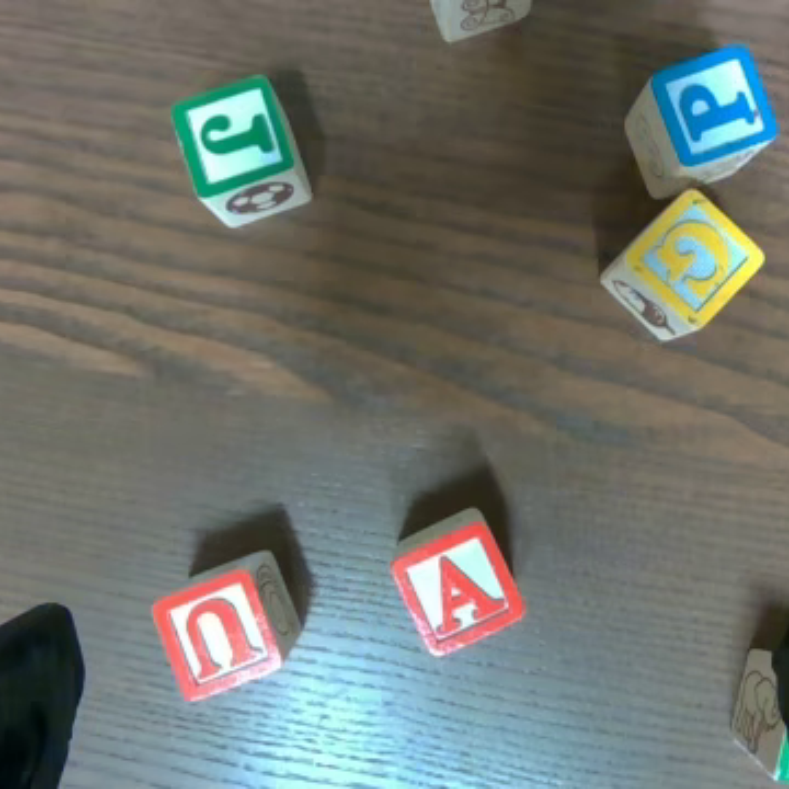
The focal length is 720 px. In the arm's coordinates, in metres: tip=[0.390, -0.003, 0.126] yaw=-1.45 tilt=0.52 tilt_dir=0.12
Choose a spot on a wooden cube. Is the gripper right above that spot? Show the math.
Wooden cube: at (229, 621)
Where the gripper would land: (417, 538)
Gap right in the picture ≈ -0.052 m
Gap up in the picture ≈ -0.024 m
Picture right, in the arm's axes = (cos(yaw), sin(yaw)) = (cos(-1.45), sin(-1.45)) = (0.121, -0.993)
Picture up, in the arm's axes = (-sin(yaw), cos(yaw)) = (0.993, 0.121)
Move = gap right × picture right + gap up × picture up = -0.052 × (0.121, -0.993) + (-0.024) × (0.993, 0.121) = (-0.030, 0.049) m
New position = tip + move = (0.390, -0.003) + (-0.030, 0.049) = (0.360, 0.046) m
Distance to move = √((-0.030)² + 0.049²) = 0.057 m
Lined up (within 0.02 m)? 0.057 ≥ 0.02, so no
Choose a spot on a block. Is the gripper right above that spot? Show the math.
Block: at (229, 121)
Where the gripper would land: (417, 538)
Gap right in the picture ≈ -0.055 m
Gap up in the picture ≈ 0.119 m
Picture right, in the arm's axes = (cos(yaw), sin(yaw)) = (cos(-1.45), sin(-1.45)) = (0.121, -0.993)
Picture up, in the arm's axes = (-sin(yaw), cos(yaw)) = (0.993, 0.121)
Move = gap right × picture right + gap up × picture up = -0.055 × (0.121, -0.993) + 0.119 × (0.993, 0.121) = (0.112, 0.069) m
New position = tip + move = (0.390, -0.003) + (0.112, 0.069) = (0.502, 0.066) m
Distance to move = √(0.112² + 0.069²) = 0.132 m
Lined up (within 0.02 m)? 0.132 ≥ 0.02, so no
